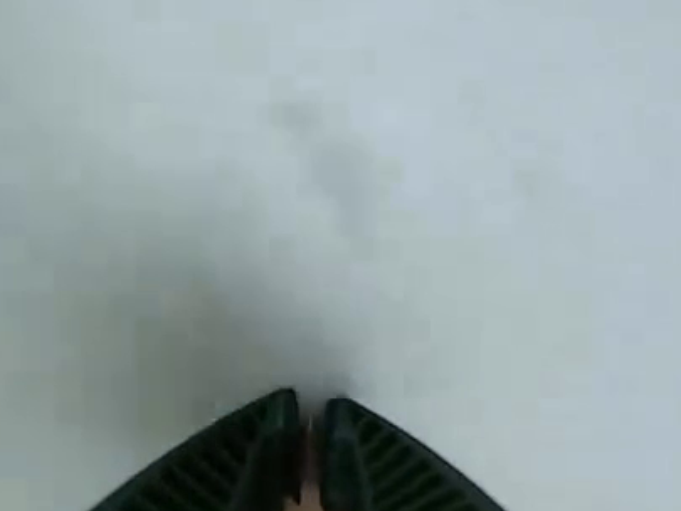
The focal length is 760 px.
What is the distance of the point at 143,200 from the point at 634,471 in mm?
87

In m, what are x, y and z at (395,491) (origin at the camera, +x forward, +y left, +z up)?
(0.097, -0.007, -0.031)

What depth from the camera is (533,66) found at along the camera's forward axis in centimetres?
9.6

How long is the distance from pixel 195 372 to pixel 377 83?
5.4 cm

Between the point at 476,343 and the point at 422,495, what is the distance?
0.087ft

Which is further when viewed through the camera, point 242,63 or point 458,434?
point 458,434

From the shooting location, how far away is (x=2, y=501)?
133mm

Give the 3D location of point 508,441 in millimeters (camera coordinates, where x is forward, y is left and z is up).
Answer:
(120, -27, -30)

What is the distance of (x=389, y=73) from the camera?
9.7 centimetres

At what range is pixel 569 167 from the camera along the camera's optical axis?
101 millimetres

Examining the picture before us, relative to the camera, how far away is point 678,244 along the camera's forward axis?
4.14 inches

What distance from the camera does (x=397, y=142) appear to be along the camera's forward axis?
100mm

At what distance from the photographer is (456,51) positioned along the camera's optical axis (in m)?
0.096

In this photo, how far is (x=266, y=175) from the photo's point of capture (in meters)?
0.103

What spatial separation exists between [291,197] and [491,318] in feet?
0.113

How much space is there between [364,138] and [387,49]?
1.2 centimetres

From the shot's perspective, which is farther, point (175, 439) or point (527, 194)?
point (175, 439)

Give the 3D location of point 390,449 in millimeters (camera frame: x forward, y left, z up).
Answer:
(104, -7, -27)

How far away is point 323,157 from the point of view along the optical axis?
0.102m

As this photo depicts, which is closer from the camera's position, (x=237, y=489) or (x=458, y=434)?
(x=237, y=489)

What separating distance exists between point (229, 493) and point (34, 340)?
43mm
